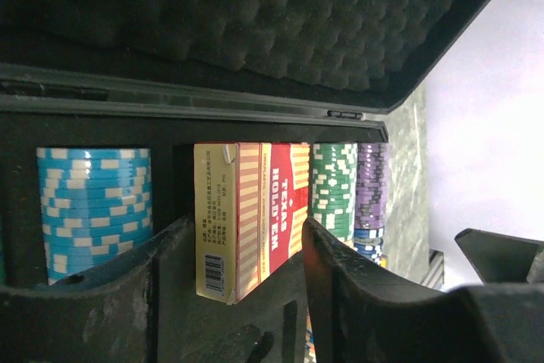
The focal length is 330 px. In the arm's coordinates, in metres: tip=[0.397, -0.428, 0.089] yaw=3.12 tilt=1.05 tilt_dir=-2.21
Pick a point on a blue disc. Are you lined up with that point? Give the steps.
Blue disc: pixel (48, 153)
Going straight down, the gripper lands at: (250, 221)
Error right in the image ≈ -0.075 m
Error up in the image ≈ 0.030 m
Image right, in the arm's axes = (cos(yaw), sin(yaw)) = (cos(3.12), sin(3.12)) = (-1.000, 0.022)
Image up, in the arm's axes = (-sin(yaw), cos(yaw)) = (-0.022, -1.000)
Move = error right × image right + error up × image up = -0.075 × (-1.000, 0.022) + 0.030 × (-0.022, -1.000) = (0.074, -0.032) m
Target = tip + move = (0.397, -0.428) + (0.074, -0.032) = (0.471, -0.460) m
Distance to move = √(0.074² + (-0.032)²) = 0.081 m
Lined up (within 0.02 m)? 0.081 ≥ 0.02, so no
